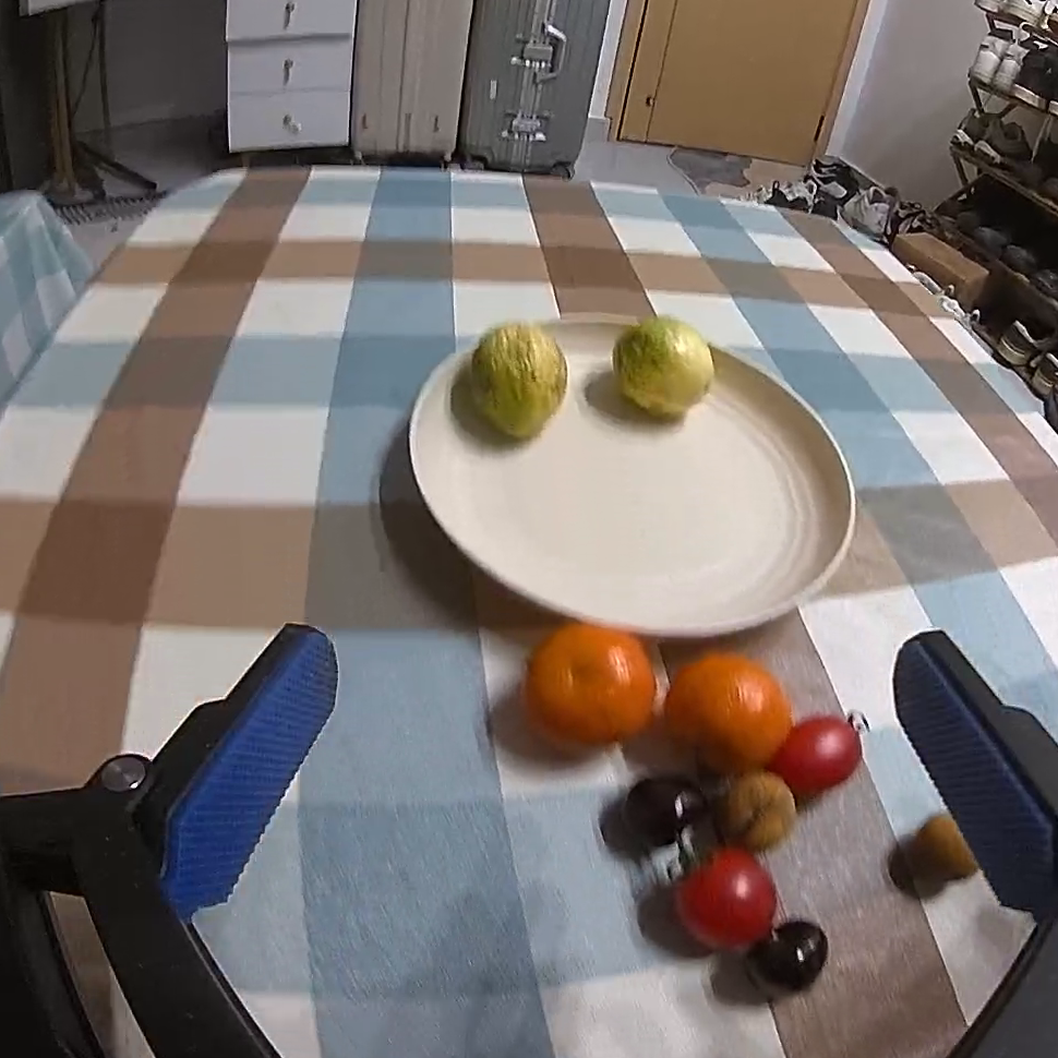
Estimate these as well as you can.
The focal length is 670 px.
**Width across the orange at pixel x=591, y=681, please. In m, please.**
0.043

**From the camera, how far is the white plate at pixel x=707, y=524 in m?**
0.316

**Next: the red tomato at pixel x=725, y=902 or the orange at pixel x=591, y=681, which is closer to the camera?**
red tomato

